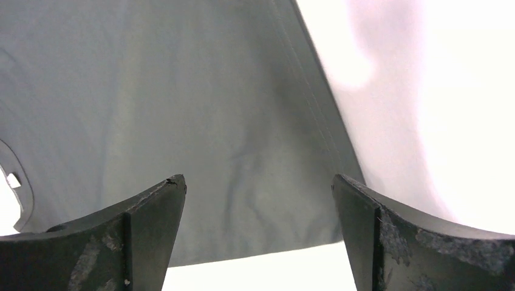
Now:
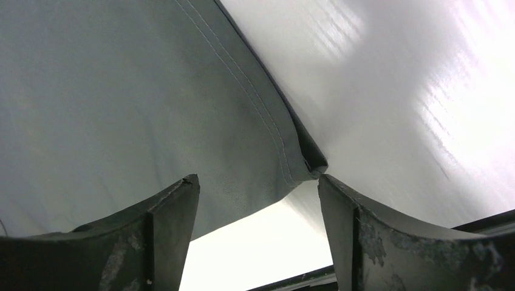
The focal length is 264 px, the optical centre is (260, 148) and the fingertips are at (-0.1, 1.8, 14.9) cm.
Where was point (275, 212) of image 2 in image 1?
[334, 249]
